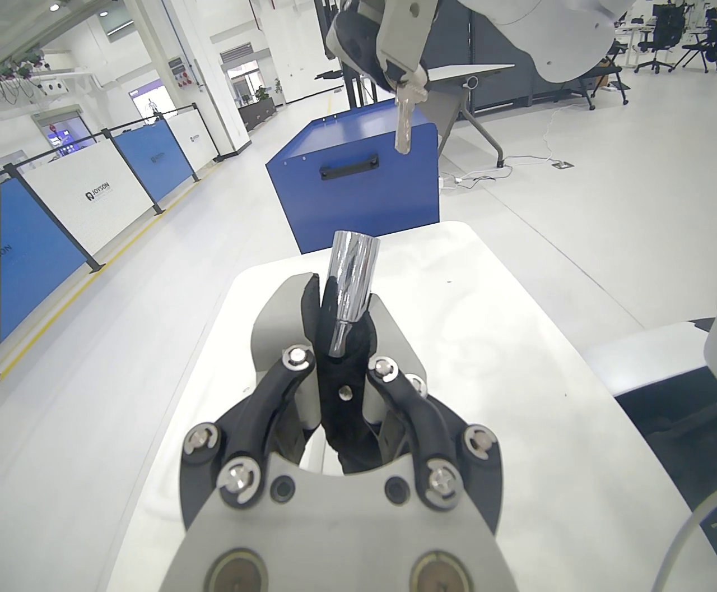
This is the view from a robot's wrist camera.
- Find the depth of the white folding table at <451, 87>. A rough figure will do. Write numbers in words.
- two hundred three centimetres
